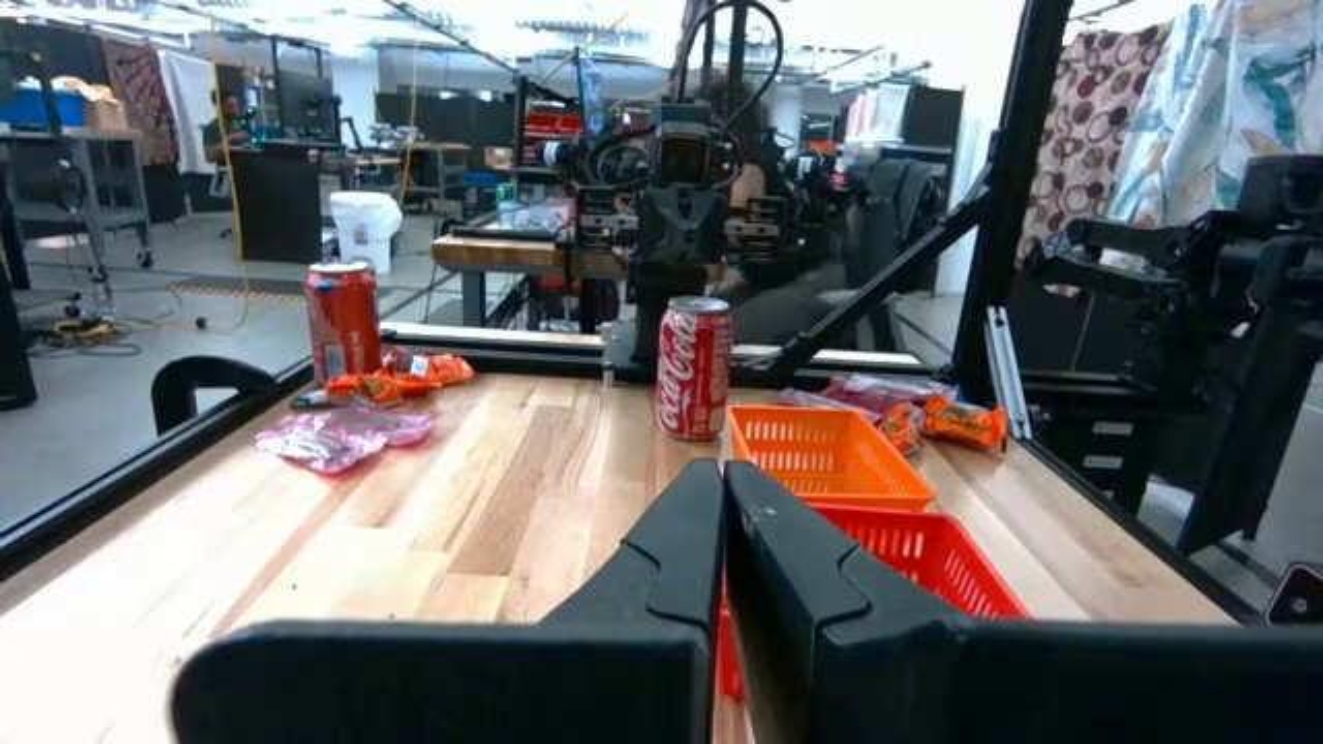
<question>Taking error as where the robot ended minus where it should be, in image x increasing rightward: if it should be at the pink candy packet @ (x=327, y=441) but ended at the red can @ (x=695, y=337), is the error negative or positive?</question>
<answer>positive</answer>
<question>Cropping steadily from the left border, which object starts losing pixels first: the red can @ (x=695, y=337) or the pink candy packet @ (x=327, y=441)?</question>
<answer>the pink candy packet</answer>
